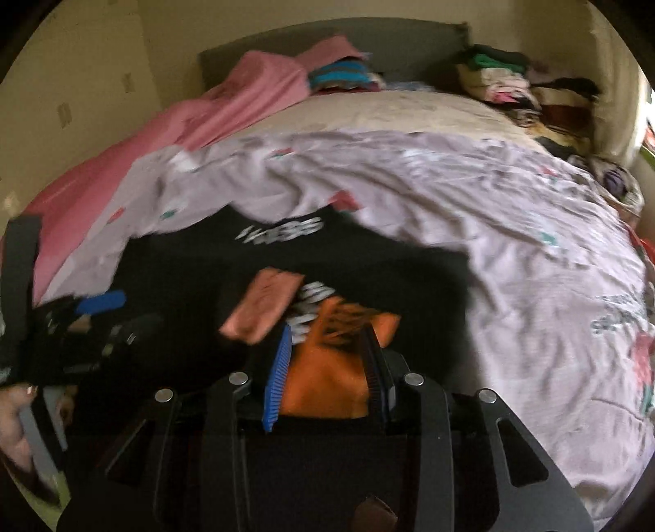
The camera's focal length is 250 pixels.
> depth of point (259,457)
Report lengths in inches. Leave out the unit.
4.7
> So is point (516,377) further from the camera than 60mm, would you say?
yes
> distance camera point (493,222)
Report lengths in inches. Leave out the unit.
10.3
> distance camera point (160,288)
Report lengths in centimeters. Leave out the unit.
22.3
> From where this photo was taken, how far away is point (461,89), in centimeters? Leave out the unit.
124.9
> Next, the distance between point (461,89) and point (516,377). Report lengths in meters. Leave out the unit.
1.942
